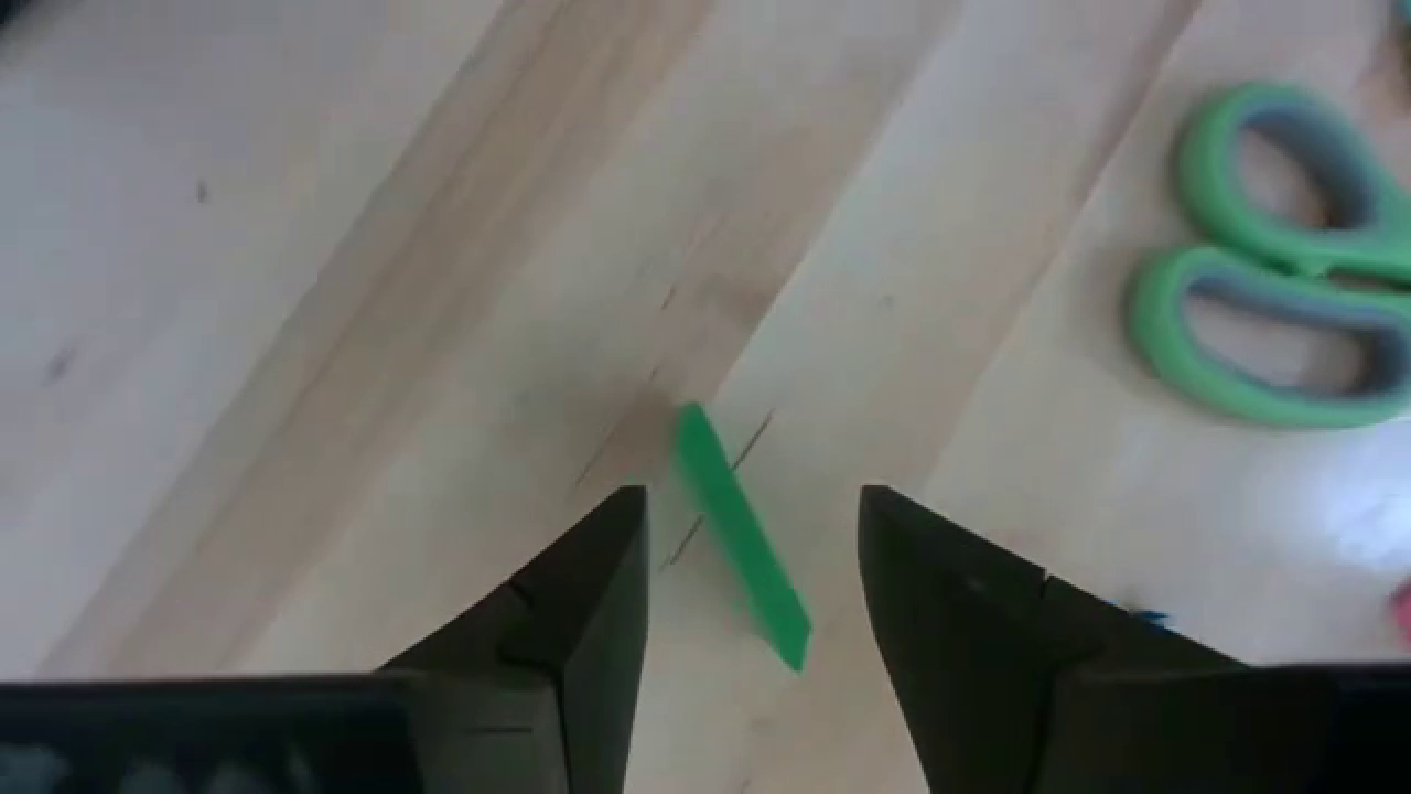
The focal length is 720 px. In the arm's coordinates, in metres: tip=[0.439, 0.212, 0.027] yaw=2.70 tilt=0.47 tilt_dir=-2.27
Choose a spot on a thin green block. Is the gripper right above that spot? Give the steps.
Thin green block: at (737, 534)
Where the gripper would land: (739, 507)
Error right in the image ≈ 0.000 m
Error up in the image ≈ -0.005 m
Image right, in the arm's axes = (cos(yaw), sin(yaw)) = (cos(2.70), sin(2.70)) = (-0.904, 0.427)
Image up, in the arm's axes = (-sin(yaw), cos(yaw)) = (-0.427, -0.904)
Move = error right * image right + error up * image up = 0.000 * (-0.904, 0.427) + (-0.005) * (-0.427, -0.904) = (0.002, 0.005) m
Goal = tip + move = (0.439, 0.212) + (0.002, 0.005) = (0.441, 0.217) m
Distance to move = sqrt(0.002^2 + 0.005^2) = 0.005 m
Lined up (within 0.02 m)? 0.005 < 0.02, so yes
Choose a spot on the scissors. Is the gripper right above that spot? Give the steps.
Scissors: at (1282, 287)
Where the gripper would land: (739, 507)
Error right in the image ≈ 0.121 m
Error up in the image ≈ 0.046 m
Image right, in the arm's axes = (cos(yaw), sin(yaw)) = (cos(2.70), sin(2.70)) = (-0.904, 0.427)
Image up, in the arm's axes = (-sin(yaw), cos(yaw)) = (-0.427, -0.904)
Move = error right * image right + error up * image up = 0.121 * (-0.904, 0.427) + 0.046 * (-0.427, -0.904) = (-0.129, 0.010) m
Goal = tip + move = (0.439, 0.212) + (-0.129, 0.010) = (0.310, 0.222) m
Distance to move = sqrt((-0.129)^2 + 0.010^2) = 0.129 m
Lined up (within 0.02 m)? 0.129 >= 0.02, so no
